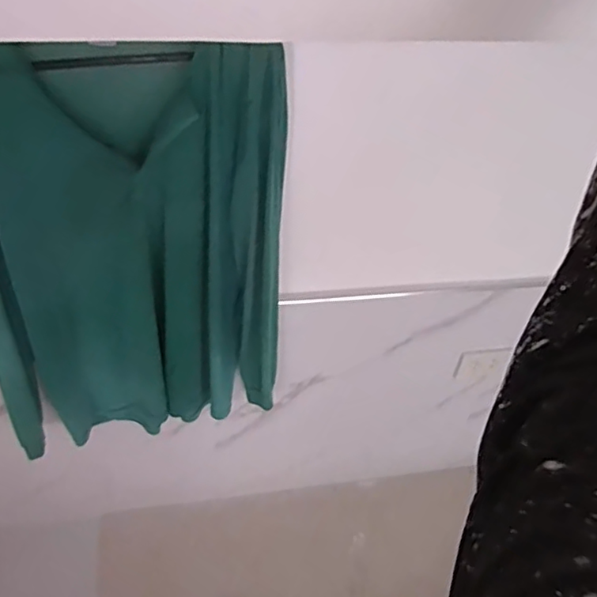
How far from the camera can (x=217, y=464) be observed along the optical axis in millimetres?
1305

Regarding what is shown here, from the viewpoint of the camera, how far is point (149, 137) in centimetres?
76.5

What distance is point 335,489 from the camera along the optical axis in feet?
4.504

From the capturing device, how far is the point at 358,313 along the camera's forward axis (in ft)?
3.906

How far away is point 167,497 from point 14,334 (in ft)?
2.028

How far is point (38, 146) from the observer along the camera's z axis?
735mm

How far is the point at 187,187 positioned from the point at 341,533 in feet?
2.956

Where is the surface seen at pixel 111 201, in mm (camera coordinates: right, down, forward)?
(-259, -134, 801)

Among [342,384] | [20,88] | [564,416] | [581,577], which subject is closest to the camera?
[581,577]

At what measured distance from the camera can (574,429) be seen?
0.234 metres

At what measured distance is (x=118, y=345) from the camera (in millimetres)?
981

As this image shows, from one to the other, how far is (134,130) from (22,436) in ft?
1.926

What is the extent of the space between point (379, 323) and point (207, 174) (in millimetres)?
516

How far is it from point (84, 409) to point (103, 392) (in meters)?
0.054

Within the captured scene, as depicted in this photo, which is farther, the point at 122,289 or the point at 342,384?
the point at 342,384

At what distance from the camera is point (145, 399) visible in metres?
1.070

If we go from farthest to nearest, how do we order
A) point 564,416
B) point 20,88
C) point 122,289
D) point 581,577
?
point 122,289
point 20,88
point 564,416
point 581,577

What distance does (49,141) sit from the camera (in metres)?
0.733

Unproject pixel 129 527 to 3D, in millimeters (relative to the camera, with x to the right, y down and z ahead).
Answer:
(-392, 530, 1289)

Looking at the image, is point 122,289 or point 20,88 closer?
point 20,88

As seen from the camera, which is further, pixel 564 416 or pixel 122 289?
pixel 122 289

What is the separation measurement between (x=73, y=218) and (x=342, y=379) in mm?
659

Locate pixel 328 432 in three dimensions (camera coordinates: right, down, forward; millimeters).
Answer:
(64, 296, 1282)
